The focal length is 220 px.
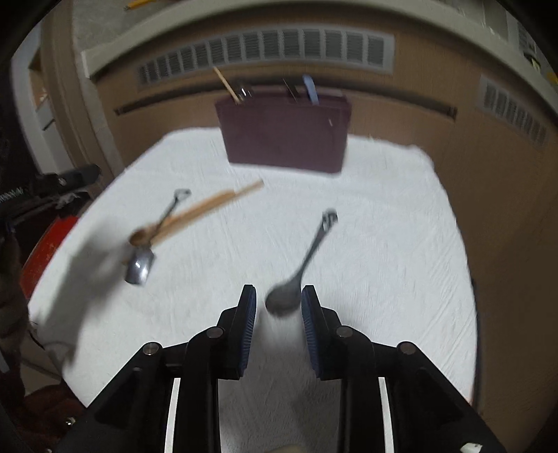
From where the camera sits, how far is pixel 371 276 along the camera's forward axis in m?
0.179

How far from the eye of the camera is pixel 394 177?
0.279m

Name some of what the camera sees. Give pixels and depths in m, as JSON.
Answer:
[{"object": "white cloth", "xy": [383, 216], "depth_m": 0.226}, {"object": "dark metal spoon", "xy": [303, 265], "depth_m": 0.192}, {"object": "wooden spoon", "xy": [195, 214], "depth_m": 0.246}, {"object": "dark purple utensil caddy", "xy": [284, 134], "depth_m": 0.256}, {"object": "shovel-shaped metal spoon", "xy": [140, 266], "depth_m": 0.198}]

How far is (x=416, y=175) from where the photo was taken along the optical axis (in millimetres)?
281

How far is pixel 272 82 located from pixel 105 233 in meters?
0.392

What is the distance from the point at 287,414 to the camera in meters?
0.111

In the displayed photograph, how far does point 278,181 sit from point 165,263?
0.175 metres

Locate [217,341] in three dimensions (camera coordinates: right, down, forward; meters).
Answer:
(-0.022, 0.039, 0.071)

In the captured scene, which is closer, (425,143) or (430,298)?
(430,298)

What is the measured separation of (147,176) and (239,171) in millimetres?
180

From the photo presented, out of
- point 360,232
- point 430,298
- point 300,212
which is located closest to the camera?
point 430,298

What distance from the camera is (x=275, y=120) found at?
0.243 m

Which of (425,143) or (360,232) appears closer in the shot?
(360,232)

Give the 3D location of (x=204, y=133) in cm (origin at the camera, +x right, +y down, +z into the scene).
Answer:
(-16.4, -23.1, 42.4)

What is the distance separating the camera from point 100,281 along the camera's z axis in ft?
0.607

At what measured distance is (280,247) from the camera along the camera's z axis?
0.207 meters

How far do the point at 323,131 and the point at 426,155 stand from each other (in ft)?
0.871

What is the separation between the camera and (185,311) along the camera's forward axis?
0.548ft
